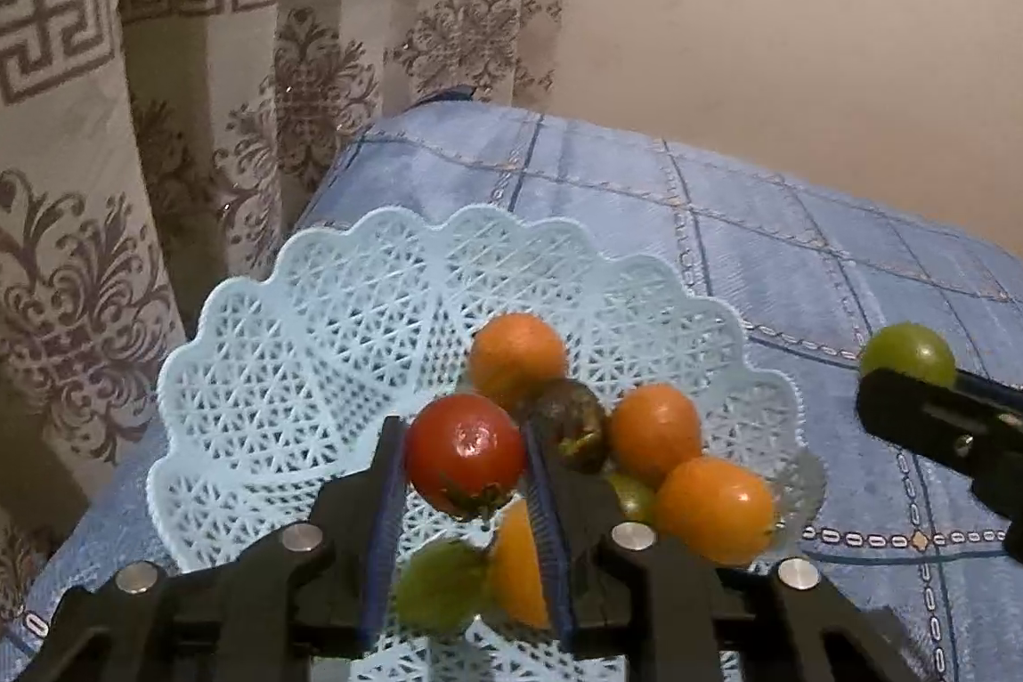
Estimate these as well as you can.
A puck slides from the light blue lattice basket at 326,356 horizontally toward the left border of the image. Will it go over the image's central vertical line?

no

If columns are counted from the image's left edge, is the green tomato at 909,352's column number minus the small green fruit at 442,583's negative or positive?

positive

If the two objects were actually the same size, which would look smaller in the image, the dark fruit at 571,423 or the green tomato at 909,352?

the dark fruit

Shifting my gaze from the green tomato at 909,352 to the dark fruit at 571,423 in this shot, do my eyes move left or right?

left

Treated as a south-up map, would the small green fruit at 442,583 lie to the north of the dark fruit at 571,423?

yes

